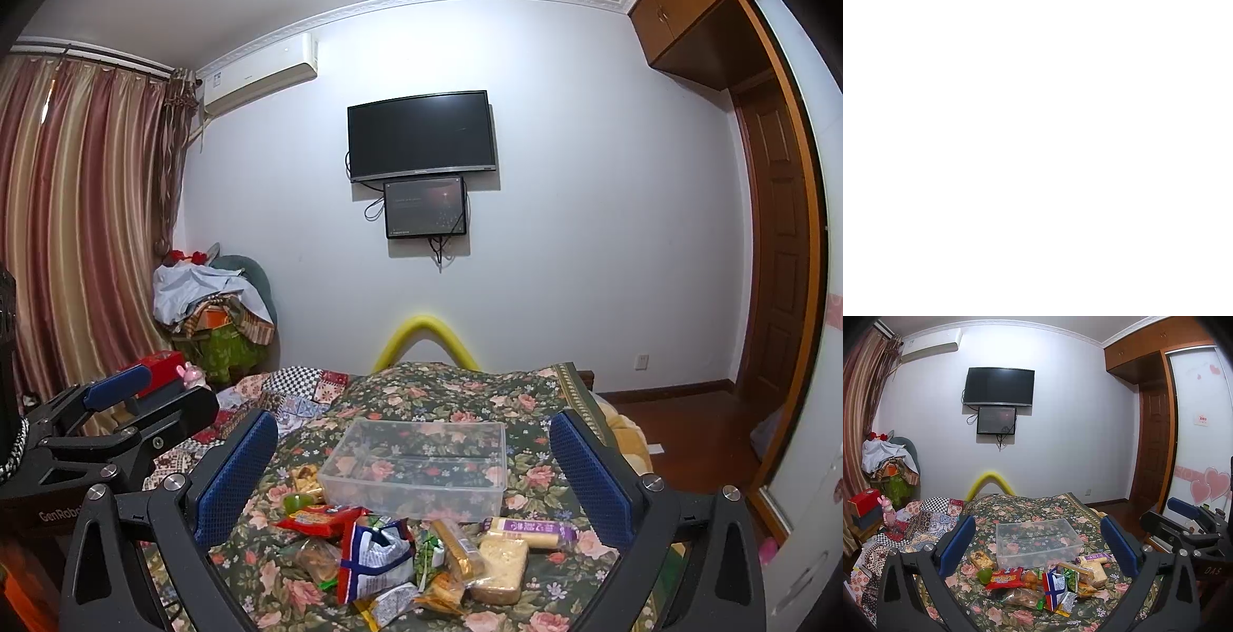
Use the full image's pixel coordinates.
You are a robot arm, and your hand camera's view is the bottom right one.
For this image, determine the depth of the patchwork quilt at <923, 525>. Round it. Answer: 74 cm.
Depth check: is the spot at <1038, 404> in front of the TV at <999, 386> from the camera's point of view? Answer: No.
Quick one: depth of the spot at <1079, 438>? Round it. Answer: 178 cm.
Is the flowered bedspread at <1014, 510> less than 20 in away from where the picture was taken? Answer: No.
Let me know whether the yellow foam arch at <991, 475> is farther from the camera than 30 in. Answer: Yes.
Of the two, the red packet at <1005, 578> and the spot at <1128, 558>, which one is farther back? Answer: The red packet at <1005, 578>.
